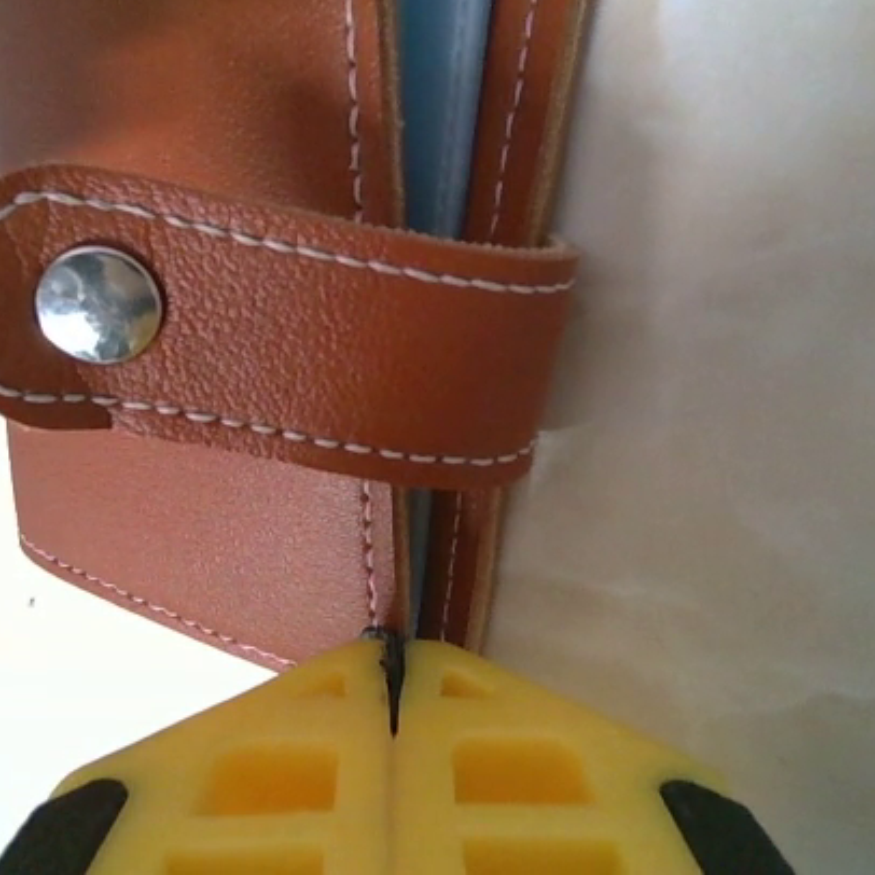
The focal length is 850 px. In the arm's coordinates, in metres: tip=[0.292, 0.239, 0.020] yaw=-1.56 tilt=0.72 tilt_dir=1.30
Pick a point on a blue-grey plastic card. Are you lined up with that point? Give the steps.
Blue-grey plastic card: at (447, 35)
Where the gripper would land if it went straight down: (455, 644)
Error right in the image ≈ 0.004 m
Error up in the image ≈ 0.067 m
Image right, in the arm's axes = (cos(yaw), sin(yaw)) = (cos(-1.56), sin(-1.56)) = (0.011, -1.000)
Image up, in the arm's axes = (-sin(yaw), cos(yaw)) = (1.000, 0.011)
Move = error right * image right + error up * image up = 0.004 * (0.011, -1.000) + 0.067 * (1.000, 0.011) = (0.067, -0.003) m
New position = tip + move = (0.292, 0.239) + (0.067, -0.003) = (0.359, 0.236) m
Length of the move = sqrt(0.067^2 + (-0.003)^2) = 0.067 m
Lined up (within 0.02 m)? 0.067 >= 0.02, so no
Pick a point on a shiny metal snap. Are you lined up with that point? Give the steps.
Shiny metal snap: at (95, 302)
Where the gripper would land if it went straight down: (455, 644)
Error right in the image ≈ -0.010 m
Error up in the image ≈ 0.045 m
Image right, in the arm's axes = (cos(yaw), sin(yaw)) = (cos(-1.56), sin(-1.56)) = (0.011, -1.000)
Image up, in the arm's axes = (-sin(yaw), cos(yaw)) = (1.000, 0.011)
Move = error right * image right + error up * image up = -0.010 * (0.011, -1.000) + 0.045 * (1.000, 0.011) = (0.045, 0.010) m
New position = tip + move = (0.292, 0.239) + (0.045, 0.010) = (0.337, 0.249) m
Length of the move = sqrt(0.045^2 + 0.010^2) = 0.046 m
Lined up (within 0.02 m)? 0.046 >= 0.02, so no
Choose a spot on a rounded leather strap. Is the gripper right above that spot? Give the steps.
Rounded leather strap: at (287, 348)
Where the gripper would land if it went straight down: (455, 644)
Error right in the image ≈ 0.002 m
Error up in the image ≈ 0.042 m
Image right, in the arm's axes = (cos(yaw), sin(yaw)) = (cos(-1.56), sin(-1.56)) = (0.011, -1.000)
Image up, in the arm's axes = (-sin(yaw), cos(yaw)) = (1.000, 0.011)
Move = error right * image right + error up * image up = 0.002 * (0.011, -1.000) + 0.042 * (1.000, 0.011) = (0.042, -0.002) m
New position = tip + move = (0.292, 0.239) + (0.042, -0.002) = (0.334, 0.237) m
Length of the move = sqrt(0.042^2 + (-0.002)^2) = 0.042 m
Lined up (within 0.02 m)? 0.042 >= 0.02, so no
